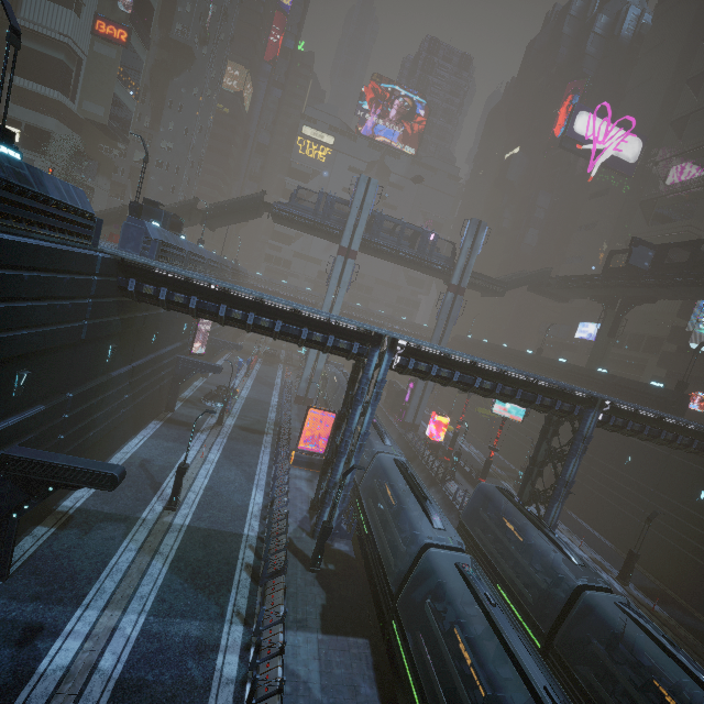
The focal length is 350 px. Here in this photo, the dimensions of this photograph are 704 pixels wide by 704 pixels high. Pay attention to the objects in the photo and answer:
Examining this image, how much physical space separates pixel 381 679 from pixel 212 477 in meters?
14.2

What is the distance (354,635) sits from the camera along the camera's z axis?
14.5 meters

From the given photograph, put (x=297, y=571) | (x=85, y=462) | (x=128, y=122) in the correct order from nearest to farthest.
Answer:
1. (x=85, y=462)
2. (x=297, y=571)
3. (x=128, y=122)

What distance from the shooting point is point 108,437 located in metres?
20.2

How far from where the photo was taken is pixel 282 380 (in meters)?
51.2

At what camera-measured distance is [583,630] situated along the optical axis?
14.4m

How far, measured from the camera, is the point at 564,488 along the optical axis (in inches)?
853

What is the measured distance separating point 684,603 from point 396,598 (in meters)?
24.8

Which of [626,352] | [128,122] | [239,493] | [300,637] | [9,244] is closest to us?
[9,244]

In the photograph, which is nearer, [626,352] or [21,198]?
[21,198]

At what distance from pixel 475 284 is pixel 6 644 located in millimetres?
46413

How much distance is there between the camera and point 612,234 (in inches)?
2271

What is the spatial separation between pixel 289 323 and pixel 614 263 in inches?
2362

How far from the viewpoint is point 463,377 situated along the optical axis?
19312mm

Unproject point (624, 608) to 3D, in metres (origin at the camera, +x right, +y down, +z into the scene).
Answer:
(10.27, 9.69, 13.27)

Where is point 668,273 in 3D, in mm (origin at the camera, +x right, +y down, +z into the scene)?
(29227, -7269, 32531)

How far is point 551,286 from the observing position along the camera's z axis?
151ft

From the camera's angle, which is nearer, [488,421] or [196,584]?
[196,584]

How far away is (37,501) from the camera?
12.2m

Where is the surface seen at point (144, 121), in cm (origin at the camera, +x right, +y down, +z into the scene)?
(-3271, -3636, 5553)

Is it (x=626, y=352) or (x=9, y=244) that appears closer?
(x=9, y=244)

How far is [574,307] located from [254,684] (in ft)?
220

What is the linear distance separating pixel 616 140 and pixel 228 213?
60028 mm
